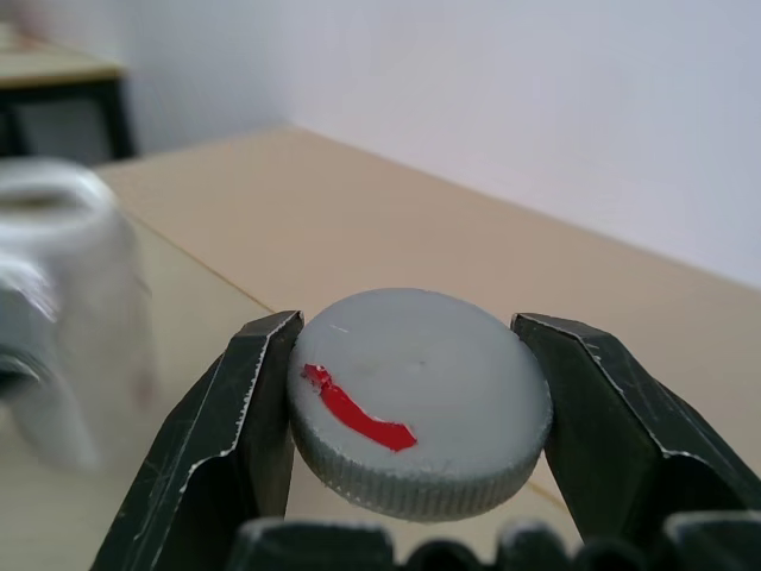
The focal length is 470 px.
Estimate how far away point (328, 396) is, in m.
0.077
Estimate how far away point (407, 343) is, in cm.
8.9
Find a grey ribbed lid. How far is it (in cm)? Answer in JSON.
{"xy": [421, 357], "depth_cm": 8.6}
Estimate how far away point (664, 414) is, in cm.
6.1
